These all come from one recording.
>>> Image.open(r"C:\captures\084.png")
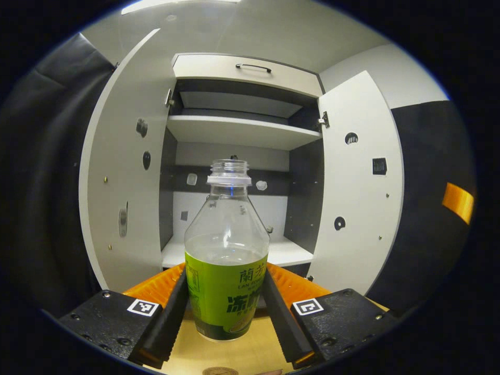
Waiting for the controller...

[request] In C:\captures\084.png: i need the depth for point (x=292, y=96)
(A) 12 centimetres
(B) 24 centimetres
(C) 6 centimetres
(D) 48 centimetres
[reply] D
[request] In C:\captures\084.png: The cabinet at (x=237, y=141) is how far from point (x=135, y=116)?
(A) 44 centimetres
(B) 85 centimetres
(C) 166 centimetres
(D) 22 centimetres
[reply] A
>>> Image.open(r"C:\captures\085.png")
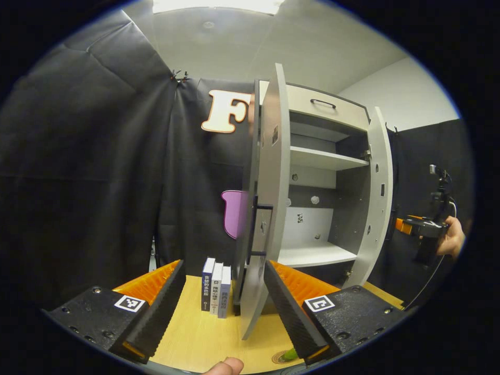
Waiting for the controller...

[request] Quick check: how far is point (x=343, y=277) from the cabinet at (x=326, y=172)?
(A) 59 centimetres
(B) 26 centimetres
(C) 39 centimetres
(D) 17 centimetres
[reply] A
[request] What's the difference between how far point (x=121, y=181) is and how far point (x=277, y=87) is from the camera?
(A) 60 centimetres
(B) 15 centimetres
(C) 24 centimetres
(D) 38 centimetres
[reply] B
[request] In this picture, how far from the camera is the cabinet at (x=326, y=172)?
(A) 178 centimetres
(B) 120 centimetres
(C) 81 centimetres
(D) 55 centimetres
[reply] C
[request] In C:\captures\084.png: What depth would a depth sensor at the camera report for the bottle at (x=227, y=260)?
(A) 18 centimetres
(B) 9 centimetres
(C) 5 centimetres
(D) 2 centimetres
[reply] B
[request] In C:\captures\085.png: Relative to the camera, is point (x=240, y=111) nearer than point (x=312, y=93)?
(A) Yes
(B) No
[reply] B
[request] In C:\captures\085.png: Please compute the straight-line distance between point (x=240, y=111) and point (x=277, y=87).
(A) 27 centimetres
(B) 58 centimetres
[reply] B
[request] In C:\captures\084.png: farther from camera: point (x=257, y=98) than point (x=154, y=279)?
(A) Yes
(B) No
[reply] A
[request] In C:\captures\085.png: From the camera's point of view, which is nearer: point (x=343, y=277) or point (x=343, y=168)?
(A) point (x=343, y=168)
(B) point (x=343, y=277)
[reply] B
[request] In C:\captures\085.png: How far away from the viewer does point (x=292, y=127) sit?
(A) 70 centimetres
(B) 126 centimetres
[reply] A
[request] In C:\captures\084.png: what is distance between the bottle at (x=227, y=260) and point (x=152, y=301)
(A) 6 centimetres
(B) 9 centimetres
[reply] A
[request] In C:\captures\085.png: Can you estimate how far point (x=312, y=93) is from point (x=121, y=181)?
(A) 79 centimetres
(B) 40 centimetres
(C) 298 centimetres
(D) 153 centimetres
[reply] A
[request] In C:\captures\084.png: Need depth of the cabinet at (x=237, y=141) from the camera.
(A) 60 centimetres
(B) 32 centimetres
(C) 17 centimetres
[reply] A
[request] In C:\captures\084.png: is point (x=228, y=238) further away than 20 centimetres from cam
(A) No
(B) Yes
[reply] A
